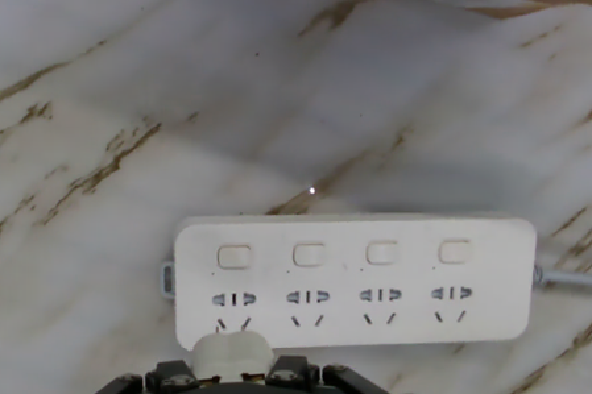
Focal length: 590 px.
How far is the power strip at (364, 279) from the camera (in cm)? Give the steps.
Real span ≈ 20.5 cm
Edge pixels: (177, 283), (532, 277)
Span in pixels = sqrt((532 - 177)^2 + (283 - 277)^2) = 355 px
Distance = focal length * real span / span in pixels = 590 * 20.5 / 355 = 34.1 cm
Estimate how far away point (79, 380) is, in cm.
35.8
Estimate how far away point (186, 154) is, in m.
0.341
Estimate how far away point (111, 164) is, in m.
0.337
